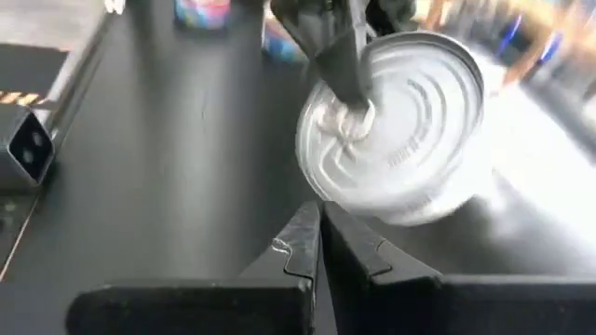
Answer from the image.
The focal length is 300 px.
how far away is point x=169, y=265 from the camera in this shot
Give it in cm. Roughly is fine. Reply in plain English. The camera is 21 cm from point x=169, y=265.
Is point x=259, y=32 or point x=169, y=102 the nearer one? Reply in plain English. Should be point x=169, y=102.
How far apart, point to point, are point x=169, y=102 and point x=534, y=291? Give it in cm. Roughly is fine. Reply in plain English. ~35 cm
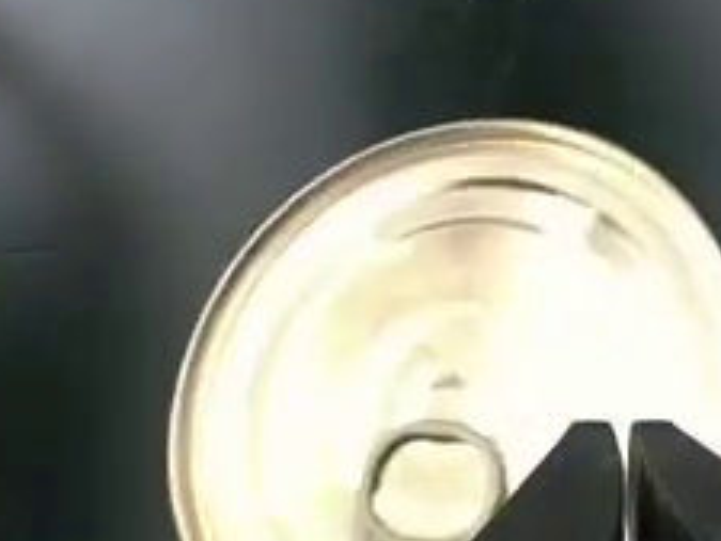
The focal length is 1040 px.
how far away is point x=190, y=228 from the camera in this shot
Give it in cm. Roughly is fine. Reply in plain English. The camera is 24 cm from point x=190, y=228.
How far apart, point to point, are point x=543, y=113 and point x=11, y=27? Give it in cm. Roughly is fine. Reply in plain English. ~16 cm
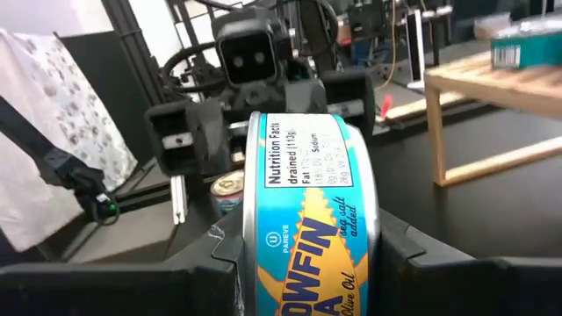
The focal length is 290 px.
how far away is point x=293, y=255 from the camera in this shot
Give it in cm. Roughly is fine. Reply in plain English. The camera is 7 cm from point x=293, y=255.
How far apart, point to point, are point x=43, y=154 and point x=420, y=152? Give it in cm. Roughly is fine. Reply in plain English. ~75 cm
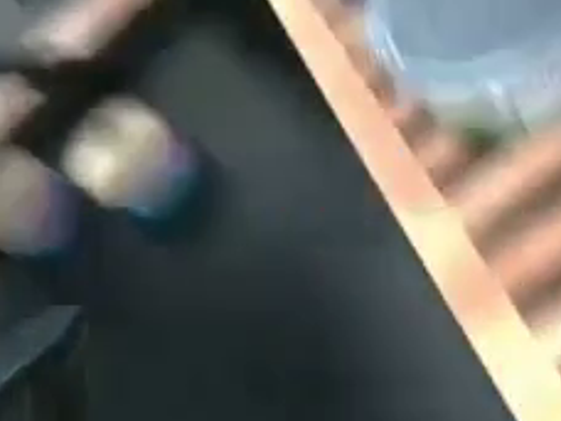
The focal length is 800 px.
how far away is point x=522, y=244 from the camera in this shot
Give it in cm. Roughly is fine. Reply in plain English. The camera is 23 cm from point x=522, y=244.
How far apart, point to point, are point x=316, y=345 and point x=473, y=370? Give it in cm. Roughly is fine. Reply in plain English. ~10 cm
